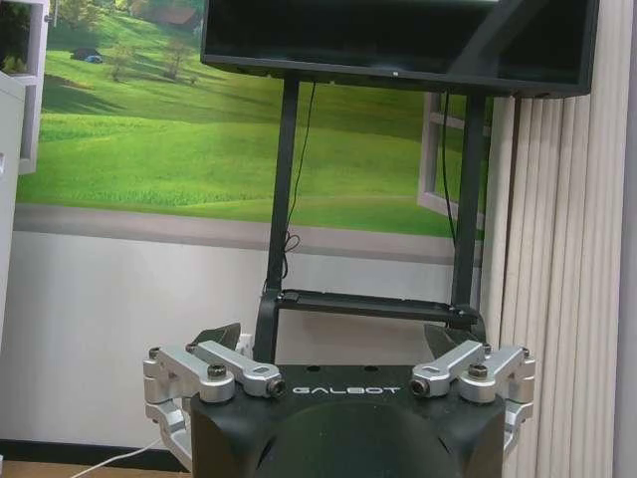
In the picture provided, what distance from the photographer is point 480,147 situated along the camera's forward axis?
1075mm

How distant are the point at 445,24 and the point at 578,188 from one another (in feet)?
1.924

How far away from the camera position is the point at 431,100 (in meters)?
1.214

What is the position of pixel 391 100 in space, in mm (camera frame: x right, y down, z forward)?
(244, -446, 1213)

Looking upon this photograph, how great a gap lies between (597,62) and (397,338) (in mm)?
985

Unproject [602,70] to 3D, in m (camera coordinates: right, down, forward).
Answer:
(0.821, -0.490, 1.096)

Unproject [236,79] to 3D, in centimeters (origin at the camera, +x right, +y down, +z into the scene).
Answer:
(-23.7, -50.3, 119.3)

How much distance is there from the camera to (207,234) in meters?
1.196

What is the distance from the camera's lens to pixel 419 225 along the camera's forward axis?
3.994 ft

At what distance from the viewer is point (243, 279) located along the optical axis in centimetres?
120.0

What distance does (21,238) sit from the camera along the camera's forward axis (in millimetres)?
1176

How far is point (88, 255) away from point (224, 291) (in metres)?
0.431

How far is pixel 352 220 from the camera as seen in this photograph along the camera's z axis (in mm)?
1211

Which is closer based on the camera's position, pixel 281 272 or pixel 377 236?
pixel 281 272

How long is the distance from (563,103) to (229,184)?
99.7 cm

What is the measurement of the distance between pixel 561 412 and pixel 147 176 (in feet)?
4.528

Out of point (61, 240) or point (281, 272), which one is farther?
point (61, 240)

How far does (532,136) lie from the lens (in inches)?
42.78

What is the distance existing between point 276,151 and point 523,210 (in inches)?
28.98

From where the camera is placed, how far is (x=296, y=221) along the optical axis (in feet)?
3.955
